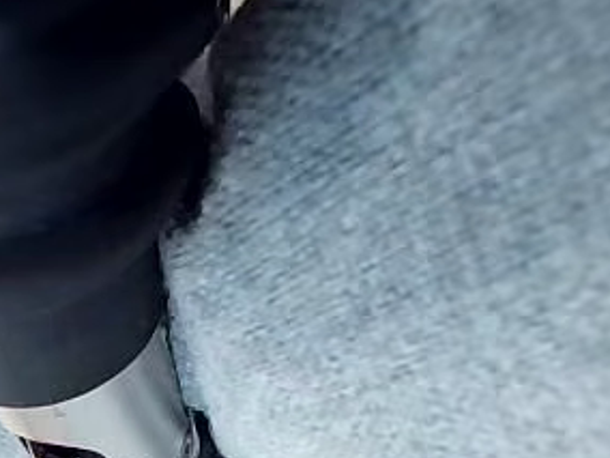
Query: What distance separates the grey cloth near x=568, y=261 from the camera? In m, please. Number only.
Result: 0.046
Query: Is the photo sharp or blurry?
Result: The photo is rather blurry, with soft edges and little fine detail.
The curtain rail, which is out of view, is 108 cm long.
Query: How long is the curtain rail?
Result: The curtain rail is 108 cm long.
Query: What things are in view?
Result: Pale blue-grey fabric, a dark smooth object, a whitish curved surface
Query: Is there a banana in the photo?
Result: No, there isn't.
